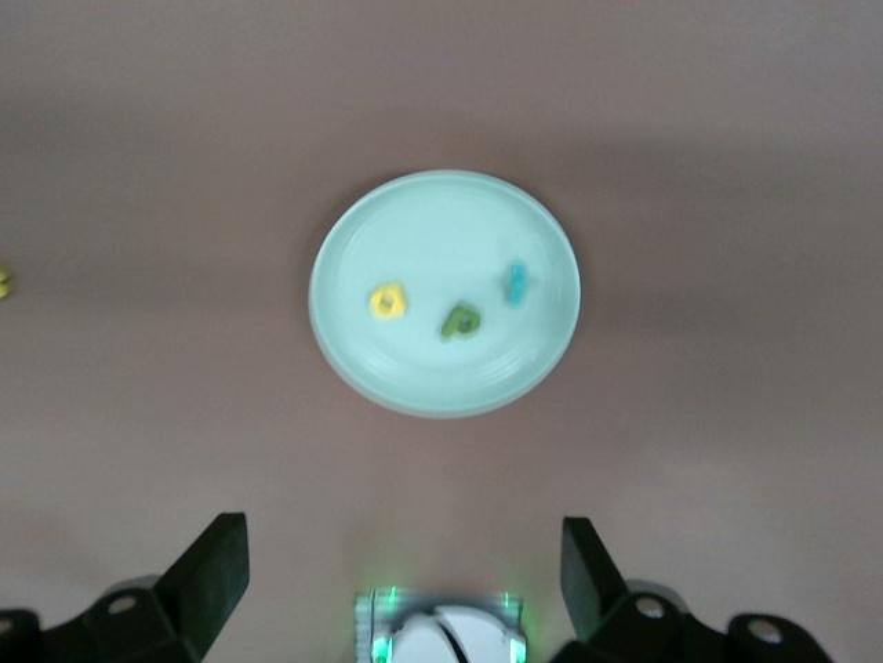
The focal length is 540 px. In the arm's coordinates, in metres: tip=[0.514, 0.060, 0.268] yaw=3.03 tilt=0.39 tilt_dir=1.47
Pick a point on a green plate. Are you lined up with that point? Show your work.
Green plate: pixel (415, 221)
Going straight down, the gripper lands at: (424, 243)
Gap right in the image ≈ -0.006 m
Gap up in the image ≈ 0.016 m
Image right, in the arm's axes = (cos(yaw), sin(yaw)) = (cos(3.03), sin(3.03)) = (-0.994, 0.111)
Image up, in the arm's axes = (-sin(yaw), cos(yaw)) = (-0.111, -0.994)
Move = gap right * image right + gap up * image up = -0.006 * (-0.994, 0.111) + 0.016 * (-0.111, -0.994) = (0.004, -0.017) m
Goal = tip + move = (0.514, 0.060) + (0.004, -0.017) = (0.518, 0.043) m
Distance to move = sqrt(0.004^2 + (-0.017)^2) = 0.017 m
Lined up (within 0.02 m)? 0.017 < 0.02, so yes
